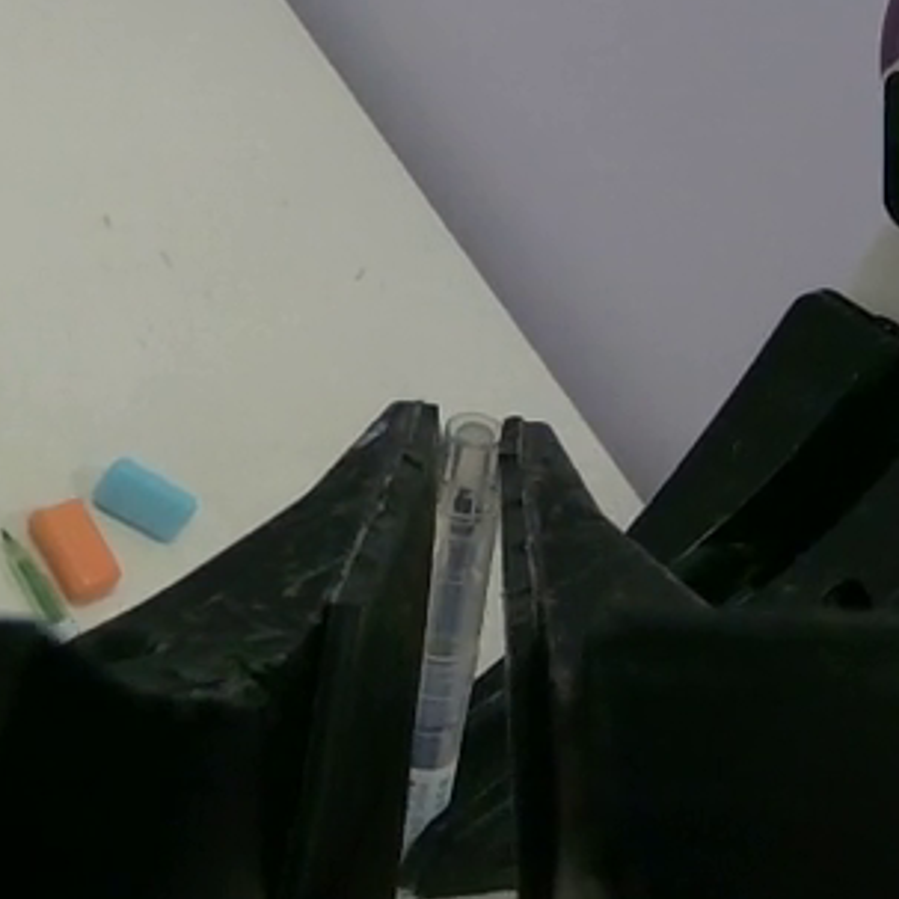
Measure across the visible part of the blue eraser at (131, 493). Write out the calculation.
True span ≈ 4.3 cm
Edges: (100, 475), (185, 524)
Span in pixels = √((185 − 100)² + (524 − 475)²) = 98 px
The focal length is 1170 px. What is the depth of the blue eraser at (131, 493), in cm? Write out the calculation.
Depth = focal length × true span ÷ span in pixels = 1170 × 4.3 ÷ 98 = 51.3 cm
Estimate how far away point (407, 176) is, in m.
0.871
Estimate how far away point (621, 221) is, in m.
0.843
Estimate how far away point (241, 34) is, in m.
0.827
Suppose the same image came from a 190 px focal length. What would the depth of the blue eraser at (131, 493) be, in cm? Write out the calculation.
Depth = focal length × true span ÷ span in pixels = 190 × 4.3 ÷ 98 = 8.3 cm
